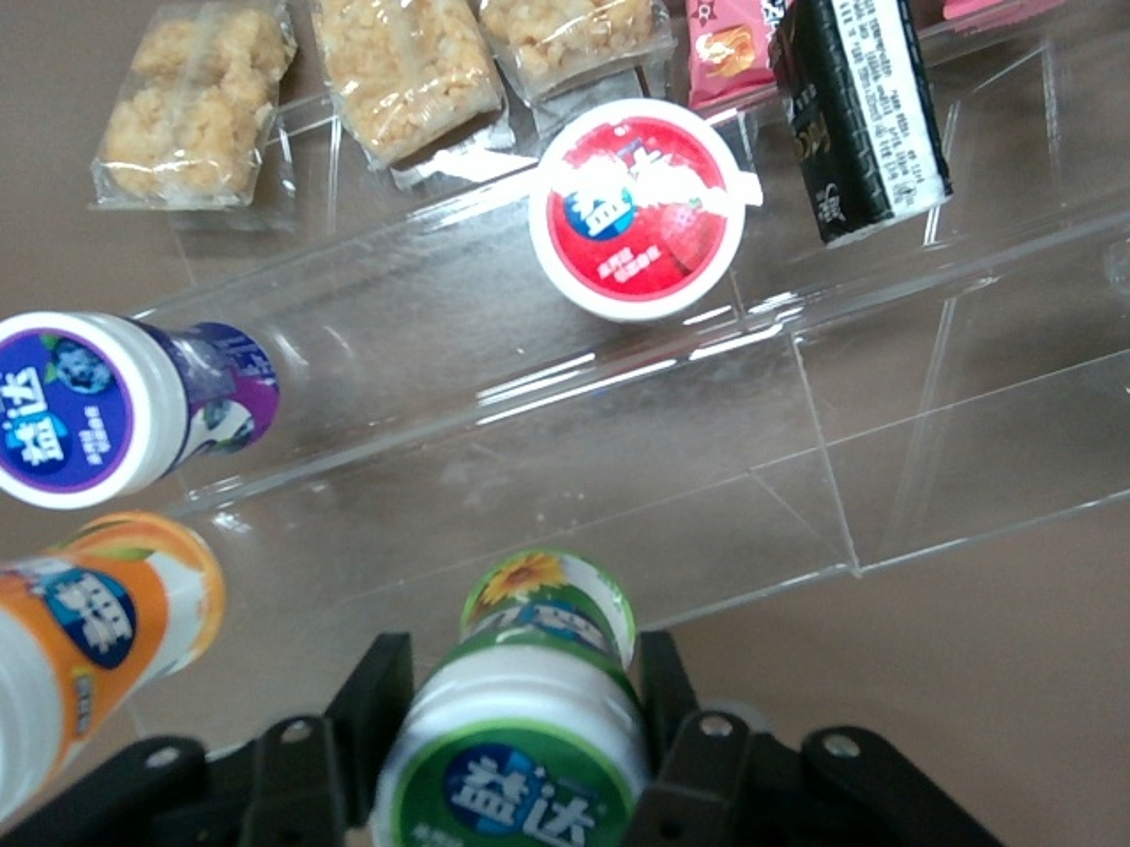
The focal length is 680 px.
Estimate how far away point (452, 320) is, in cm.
34.5
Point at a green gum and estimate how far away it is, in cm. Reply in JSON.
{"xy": [518, 742], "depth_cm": 11.5}
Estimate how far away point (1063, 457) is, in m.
0.34
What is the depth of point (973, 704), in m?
0.36
